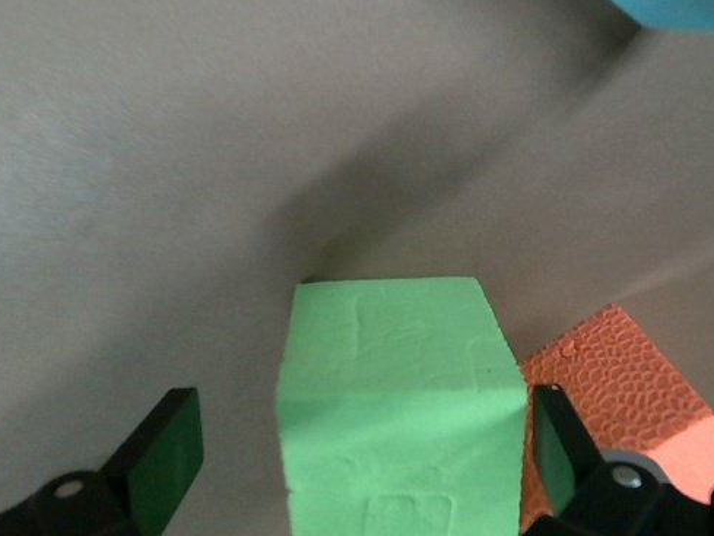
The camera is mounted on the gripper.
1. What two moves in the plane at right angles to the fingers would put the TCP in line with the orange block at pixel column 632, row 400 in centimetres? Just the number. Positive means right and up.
(+7.7, -0.3)
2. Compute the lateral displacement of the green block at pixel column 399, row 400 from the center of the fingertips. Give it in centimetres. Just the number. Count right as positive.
+0.9
